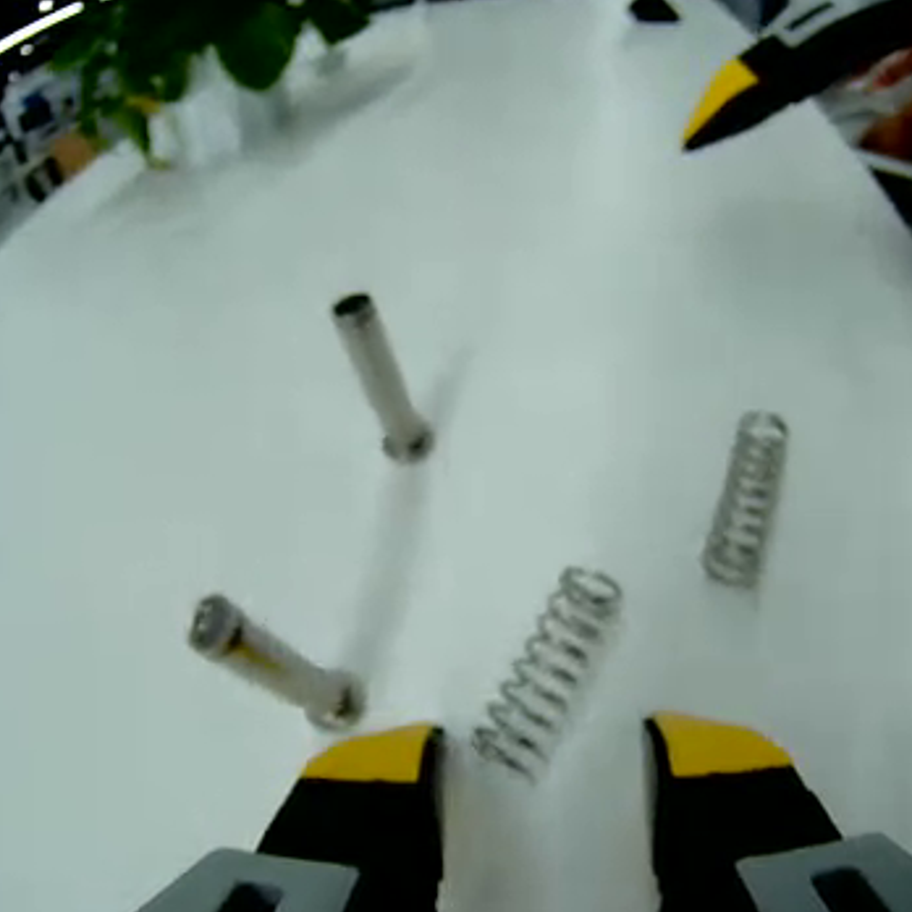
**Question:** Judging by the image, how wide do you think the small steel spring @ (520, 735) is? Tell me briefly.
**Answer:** Around 1.6 cm across.

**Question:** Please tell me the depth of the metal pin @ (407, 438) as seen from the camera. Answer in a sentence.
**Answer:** It's about 17.1 cm away.

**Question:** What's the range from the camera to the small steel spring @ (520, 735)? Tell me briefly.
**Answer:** Roughly 12.1 cm.

